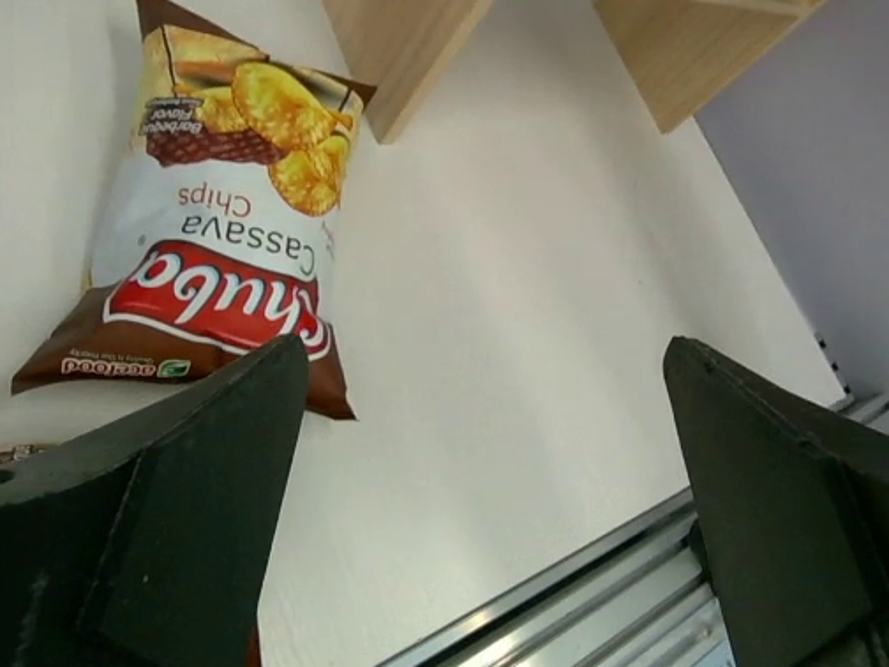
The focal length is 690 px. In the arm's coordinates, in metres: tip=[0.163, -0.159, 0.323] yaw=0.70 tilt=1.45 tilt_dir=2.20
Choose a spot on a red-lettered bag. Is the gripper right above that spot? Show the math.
Red-lettered bag: at (212, 246)
Going straight down, the gripper lands at: (204, 558)
Gap right in the image ≈ -0.045 m
Gap up in the image ≈ 0.149 m
Image right, in the arm's axes = (cos(yaw), sin(yaw)) = (cos(0.70), sin(0.70)) = (0.765, 0.644)
Image up, in the arm's axes = (-sin(yaw), cos(yaw)) = (-0.644, 0.765)
Move = gap right × image right + gap up × image up = -0.045 × (0.765, 0.644) + 0.149 × (-0.644, 0.765) = (-0.130, 0.085) m
Goal = tip + move = (0.163, -0.159) + (-0.130, 0.085) = (0.033, -0.074) m
Length of the move = √((-0.130)² + 0.085²) = 0.155 m
Lined up (within 0.02 m)? 0.155 ≥ 0.02, so no
